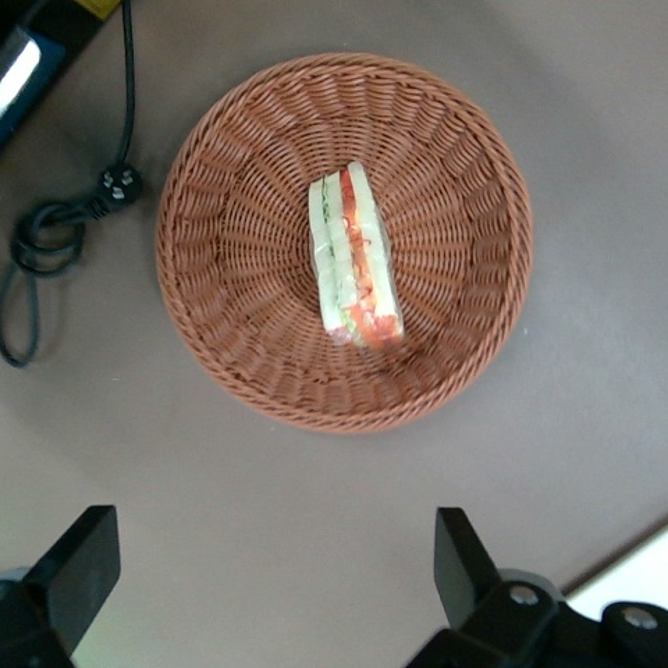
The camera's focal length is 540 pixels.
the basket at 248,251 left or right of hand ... Left.
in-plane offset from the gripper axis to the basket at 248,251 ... 1.9 inches left, then 3.1 inches up.
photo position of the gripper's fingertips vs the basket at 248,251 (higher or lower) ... Lower.
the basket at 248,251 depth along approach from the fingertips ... 12.7 inches.
